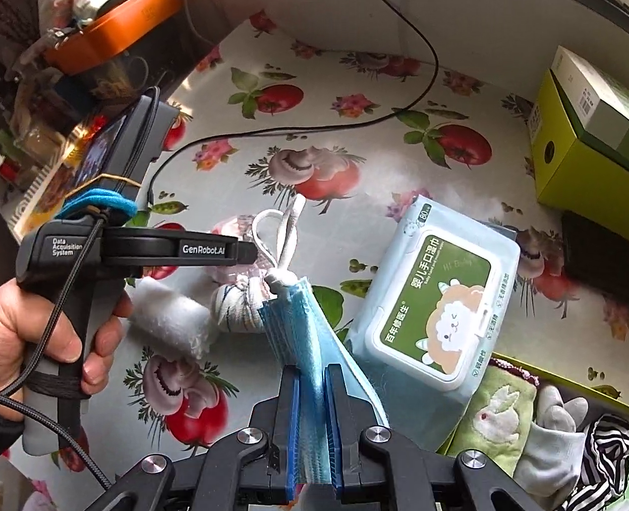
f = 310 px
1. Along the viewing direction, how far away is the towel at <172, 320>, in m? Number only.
0.242
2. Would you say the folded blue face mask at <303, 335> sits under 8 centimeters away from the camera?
No
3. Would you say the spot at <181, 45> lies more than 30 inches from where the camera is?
No
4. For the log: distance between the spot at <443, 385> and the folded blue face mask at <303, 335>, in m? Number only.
0.094
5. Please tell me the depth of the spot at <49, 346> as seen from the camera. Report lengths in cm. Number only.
10.9
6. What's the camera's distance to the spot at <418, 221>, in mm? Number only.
207
